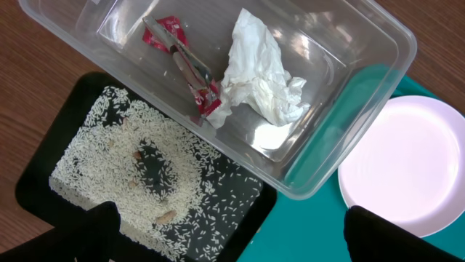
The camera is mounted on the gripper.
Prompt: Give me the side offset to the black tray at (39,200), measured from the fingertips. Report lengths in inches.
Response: The arm's lateral step to align the jaws with the black tray at (39,200) is 9.7 in to the left.

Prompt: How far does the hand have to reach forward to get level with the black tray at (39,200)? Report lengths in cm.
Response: Projected onto the approach axis, the distance from the fingertips to the black tray at (39,200) comes to 15.7 cm.

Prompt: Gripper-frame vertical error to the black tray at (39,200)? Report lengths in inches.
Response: The TCP, moving up or down in the tool frame to center on the black tray at (39,200), needs to go 5.4 in down.

